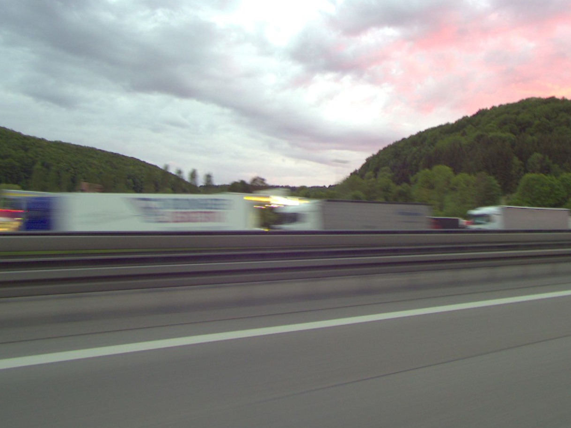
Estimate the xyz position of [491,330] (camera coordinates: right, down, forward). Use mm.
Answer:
(2863, 1548, 6407)

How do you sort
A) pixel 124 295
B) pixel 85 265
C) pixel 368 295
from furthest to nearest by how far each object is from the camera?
1. pixel 368 295
2. pixel 85 265
3. pixel 124 295

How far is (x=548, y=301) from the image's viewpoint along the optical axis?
8.77 metres

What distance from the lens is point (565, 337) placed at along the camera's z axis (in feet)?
19.9

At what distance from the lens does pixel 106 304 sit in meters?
7.73

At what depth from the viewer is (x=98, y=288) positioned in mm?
6121

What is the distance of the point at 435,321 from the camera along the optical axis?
6945 millimetres

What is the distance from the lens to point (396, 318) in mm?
7013

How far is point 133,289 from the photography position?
20.9ft

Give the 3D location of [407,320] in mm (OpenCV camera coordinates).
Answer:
(1848, 1536, 6957)

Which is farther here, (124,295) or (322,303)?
(322,303)

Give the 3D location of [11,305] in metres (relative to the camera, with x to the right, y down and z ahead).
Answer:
(-3.46, 1.11, 5.83)

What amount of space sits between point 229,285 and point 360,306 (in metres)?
2.39

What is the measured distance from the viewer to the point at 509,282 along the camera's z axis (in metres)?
11.2

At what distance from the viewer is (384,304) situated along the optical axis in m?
8.29

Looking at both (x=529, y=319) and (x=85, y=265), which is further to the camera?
(x=85, y=265)

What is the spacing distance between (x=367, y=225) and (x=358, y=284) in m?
32.2

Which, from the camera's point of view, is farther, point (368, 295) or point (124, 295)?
point (368, 295)

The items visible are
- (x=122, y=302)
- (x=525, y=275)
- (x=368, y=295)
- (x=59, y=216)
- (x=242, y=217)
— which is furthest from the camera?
(x=242, y=217)

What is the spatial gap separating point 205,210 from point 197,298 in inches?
1041

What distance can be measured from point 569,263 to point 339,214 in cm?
2809

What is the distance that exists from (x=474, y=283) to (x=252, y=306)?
5674 millimetres

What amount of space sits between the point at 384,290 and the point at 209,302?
155 inches
